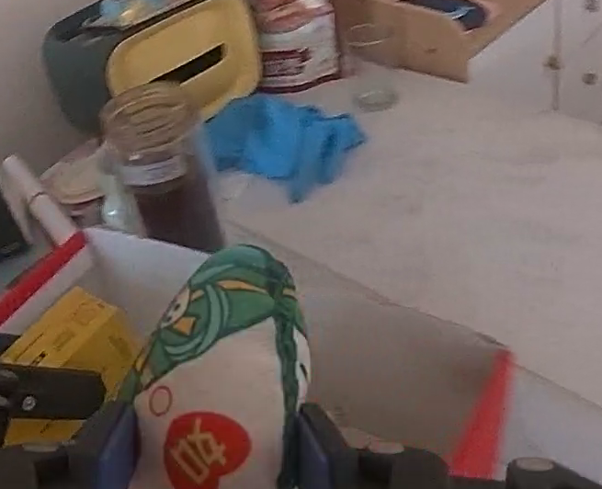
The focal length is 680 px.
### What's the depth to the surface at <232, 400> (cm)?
12.7 cm.

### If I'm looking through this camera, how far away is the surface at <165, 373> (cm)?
13.4 cm.

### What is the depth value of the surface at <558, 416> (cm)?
38.9 cm.

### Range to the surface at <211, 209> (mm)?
439 mm.

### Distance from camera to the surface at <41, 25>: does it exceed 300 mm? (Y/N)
Y.

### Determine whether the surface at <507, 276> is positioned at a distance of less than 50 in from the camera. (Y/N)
Y.

